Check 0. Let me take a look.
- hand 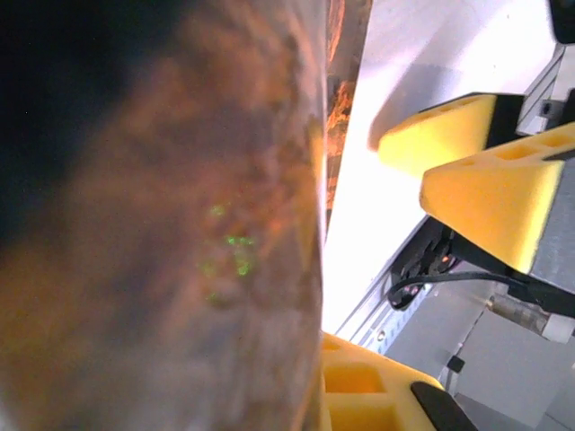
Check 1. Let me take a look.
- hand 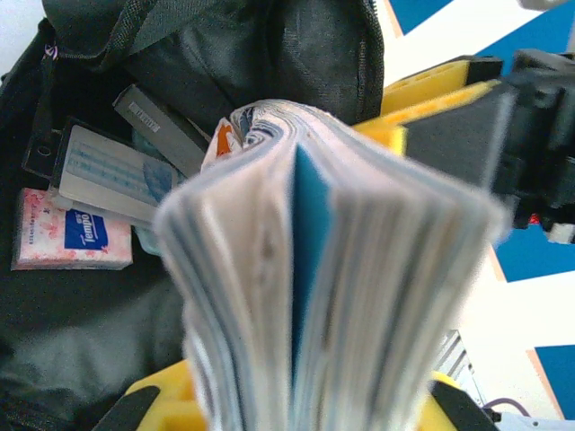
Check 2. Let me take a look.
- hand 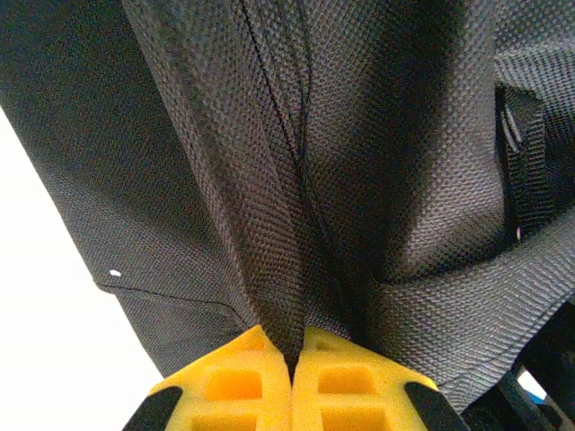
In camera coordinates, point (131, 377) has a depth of 20 centimetres.
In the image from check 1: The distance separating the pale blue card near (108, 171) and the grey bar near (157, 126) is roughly 6 centimetres.
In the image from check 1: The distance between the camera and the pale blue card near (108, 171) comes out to 28 centimetres.
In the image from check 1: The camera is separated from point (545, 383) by 65 centimetres.
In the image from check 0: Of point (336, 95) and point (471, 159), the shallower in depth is point (471, 159).
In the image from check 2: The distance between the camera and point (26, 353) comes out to 16 centimetres.
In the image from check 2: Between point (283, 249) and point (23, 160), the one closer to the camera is point (283, 249).
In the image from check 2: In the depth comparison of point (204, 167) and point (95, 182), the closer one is point (204, 167).
